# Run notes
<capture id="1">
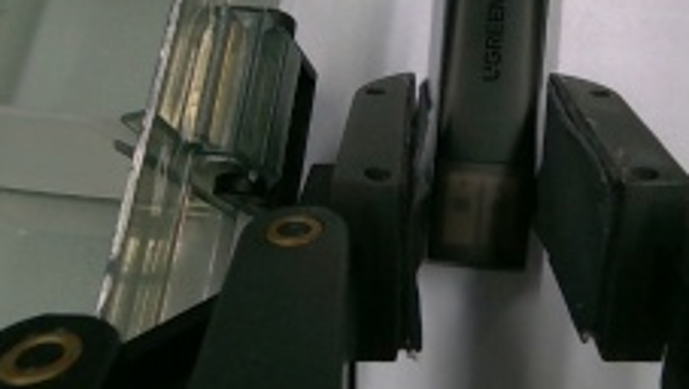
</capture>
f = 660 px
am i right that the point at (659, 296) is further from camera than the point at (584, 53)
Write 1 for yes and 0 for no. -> 0
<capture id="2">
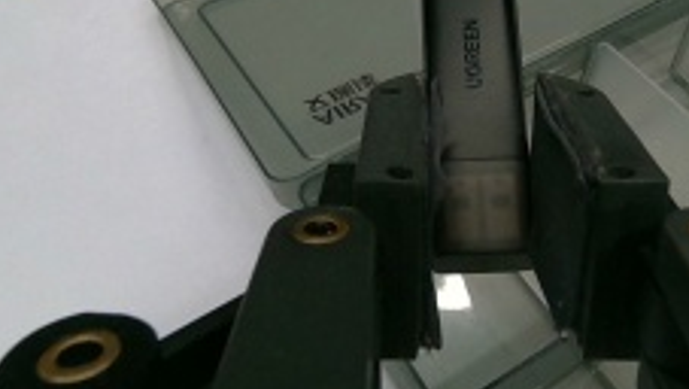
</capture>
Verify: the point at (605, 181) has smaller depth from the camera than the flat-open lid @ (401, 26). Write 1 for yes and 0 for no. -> 1
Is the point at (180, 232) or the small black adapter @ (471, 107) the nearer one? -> The small black adapter @ (471, 107).
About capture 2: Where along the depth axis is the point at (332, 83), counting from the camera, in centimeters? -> 22.7 centimeters.
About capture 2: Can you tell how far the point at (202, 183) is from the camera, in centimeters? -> 21.8 centimeters.
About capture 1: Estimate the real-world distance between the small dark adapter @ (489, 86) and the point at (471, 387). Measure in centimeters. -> 4.7 centimeters.
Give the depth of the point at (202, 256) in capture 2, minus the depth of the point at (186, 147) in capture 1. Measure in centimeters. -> 12.2 centimeters.
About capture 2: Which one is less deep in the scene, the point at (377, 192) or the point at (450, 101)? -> The point at (377, 192).
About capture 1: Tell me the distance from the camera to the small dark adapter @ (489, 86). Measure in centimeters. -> 9.8 centimeters.
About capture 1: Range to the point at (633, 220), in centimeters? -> 6.9 centimeters.
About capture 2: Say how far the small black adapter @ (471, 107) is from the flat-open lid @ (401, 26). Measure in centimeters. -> 14.7 centimeters.
